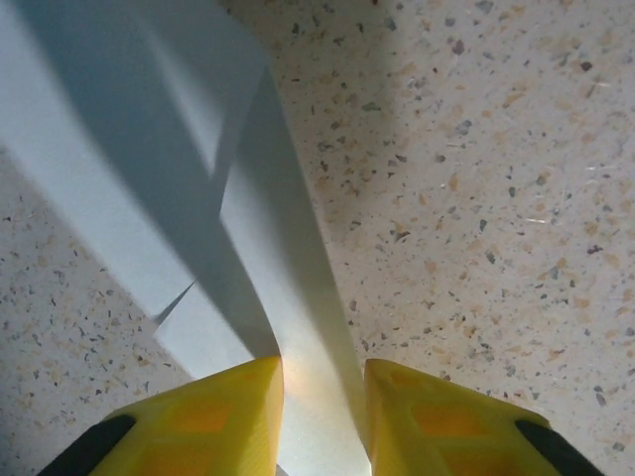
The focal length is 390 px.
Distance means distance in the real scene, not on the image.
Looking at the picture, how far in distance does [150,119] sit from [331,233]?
0.197 feet

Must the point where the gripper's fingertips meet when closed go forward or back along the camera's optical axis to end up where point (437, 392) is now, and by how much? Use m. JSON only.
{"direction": "back", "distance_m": 0.020}

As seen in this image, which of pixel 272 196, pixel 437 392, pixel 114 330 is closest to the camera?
pixel 437 392

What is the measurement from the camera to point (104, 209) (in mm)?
118

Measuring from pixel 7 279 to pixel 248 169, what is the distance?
0.332ft

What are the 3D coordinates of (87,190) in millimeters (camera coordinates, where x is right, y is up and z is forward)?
(-71, 14, 119)

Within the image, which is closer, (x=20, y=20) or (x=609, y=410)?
(x=609, y=410)

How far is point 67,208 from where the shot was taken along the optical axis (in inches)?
4.82

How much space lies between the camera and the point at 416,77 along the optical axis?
0.302ft

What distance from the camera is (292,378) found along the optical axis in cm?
11.1

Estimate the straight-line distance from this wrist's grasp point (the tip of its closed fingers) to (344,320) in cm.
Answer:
1.8

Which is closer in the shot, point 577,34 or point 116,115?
point 577,34

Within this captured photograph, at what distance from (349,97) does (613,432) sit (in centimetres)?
10.4

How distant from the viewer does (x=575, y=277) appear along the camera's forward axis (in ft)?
0.295

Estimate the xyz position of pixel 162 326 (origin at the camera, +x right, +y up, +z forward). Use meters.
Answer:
(-0.049, -0.028, 0.121)

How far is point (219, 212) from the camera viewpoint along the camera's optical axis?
10.6cm

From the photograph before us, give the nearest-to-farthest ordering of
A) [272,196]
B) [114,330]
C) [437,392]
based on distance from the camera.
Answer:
[437,392] → [272,196] → [114,330]

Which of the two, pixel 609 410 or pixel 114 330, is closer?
pixel 609 410

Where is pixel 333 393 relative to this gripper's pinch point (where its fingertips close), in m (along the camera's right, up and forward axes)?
(0.003, -0.010, 0.016)

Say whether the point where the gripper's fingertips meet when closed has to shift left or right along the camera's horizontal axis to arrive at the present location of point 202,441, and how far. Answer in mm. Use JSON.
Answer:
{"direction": "left", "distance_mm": 19}

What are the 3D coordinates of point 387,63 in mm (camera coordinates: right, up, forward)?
(17, 42, 93)

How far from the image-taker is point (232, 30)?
0.101 metres

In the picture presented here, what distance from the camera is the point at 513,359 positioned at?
0.096 m

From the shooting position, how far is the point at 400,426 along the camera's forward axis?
6.2 cm

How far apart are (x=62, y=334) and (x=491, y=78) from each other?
5.99 inches

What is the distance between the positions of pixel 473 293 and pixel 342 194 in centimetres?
4.1

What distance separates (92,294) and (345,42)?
0.109 m
